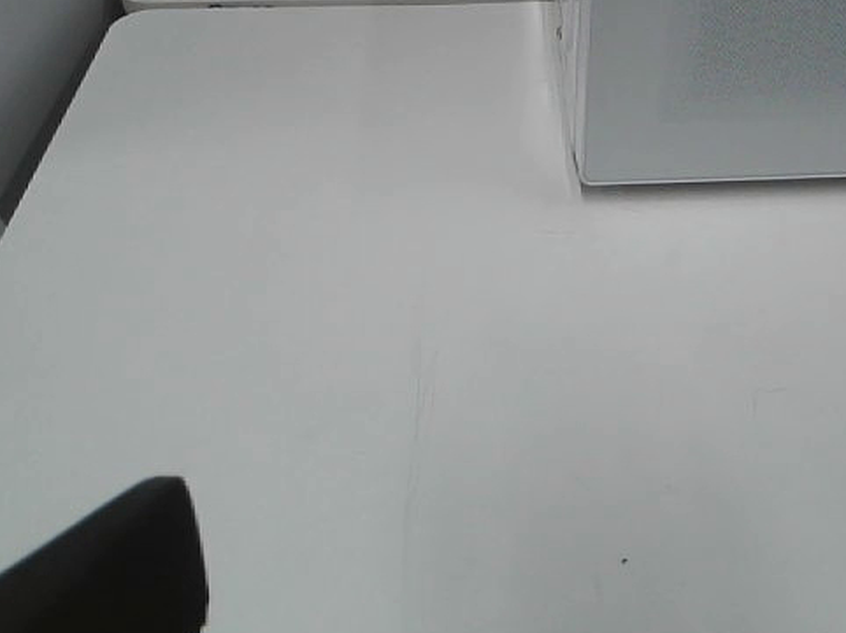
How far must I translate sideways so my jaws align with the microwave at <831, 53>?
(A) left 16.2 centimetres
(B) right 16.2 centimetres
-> (B)
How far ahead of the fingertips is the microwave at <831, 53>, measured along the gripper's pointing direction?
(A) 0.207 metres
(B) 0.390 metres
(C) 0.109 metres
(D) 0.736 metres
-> (B)
